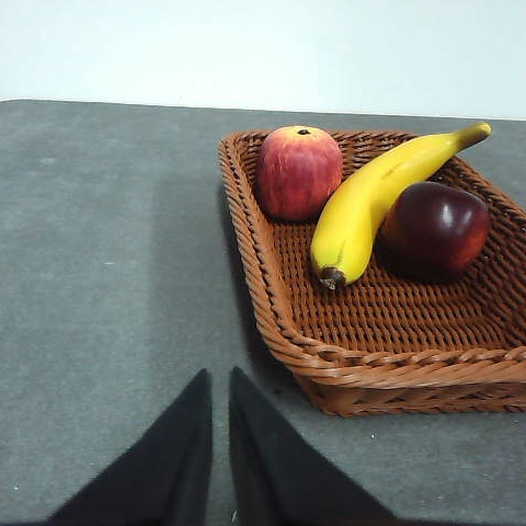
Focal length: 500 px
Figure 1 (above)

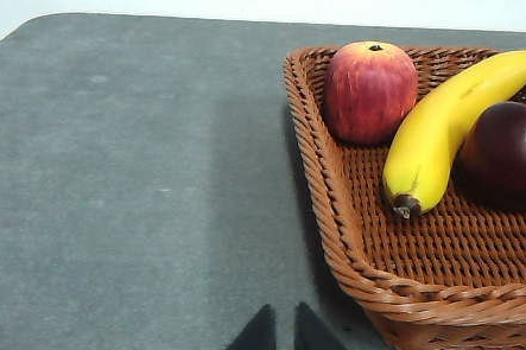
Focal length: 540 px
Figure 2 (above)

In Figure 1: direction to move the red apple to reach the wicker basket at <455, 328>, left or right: right
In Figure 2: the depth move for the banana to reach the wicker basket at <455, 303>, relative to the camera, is closer
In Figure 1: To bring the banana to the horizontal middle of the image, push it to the left.
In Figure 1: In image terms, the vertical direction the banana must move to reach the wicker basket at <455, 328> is down.
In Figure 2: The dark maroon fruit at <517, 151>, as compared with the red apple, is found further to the right in the image.
